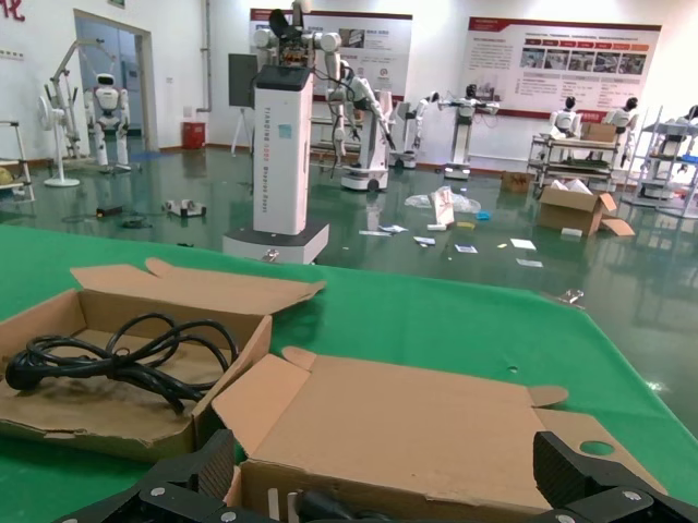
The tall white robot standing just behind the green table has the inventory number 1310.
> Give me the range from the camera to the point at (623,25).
about 5.82 metres
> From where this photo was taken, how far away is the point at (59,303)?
about 0.49 metres
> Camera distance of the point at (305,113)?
about 2.50 metres
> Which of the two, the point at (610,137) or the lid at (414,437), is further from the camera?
the point at (610,137)
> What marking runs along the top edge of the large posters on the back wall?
A dark red band
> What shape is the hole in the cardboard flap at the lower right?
The hole is round, like an oval from this angle.
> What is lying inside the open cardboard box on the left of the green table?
A coiled black cable is lying inside that box.
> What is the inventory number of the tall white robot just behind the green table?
Its inventory number is 1310.
